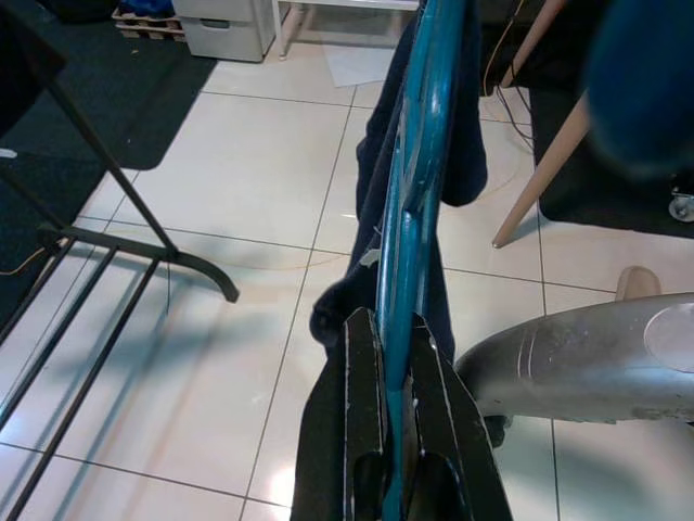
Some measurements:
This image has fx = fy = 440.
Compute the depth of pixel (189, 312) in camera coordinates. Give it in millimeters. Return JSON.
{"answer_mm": 1085}
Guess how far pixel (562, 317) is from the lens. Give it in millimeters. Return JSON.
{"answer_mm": 391}
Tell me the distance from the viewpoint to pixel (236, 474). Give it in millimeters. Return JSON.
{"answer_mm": 877}
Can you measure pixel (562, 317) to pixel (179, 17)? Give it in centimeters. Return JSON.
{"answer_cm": 157.8}
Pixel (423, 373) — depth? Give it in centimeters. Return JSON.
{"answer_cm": 7.9}
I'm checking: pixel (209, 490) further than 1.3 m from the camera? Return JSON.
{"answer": false}
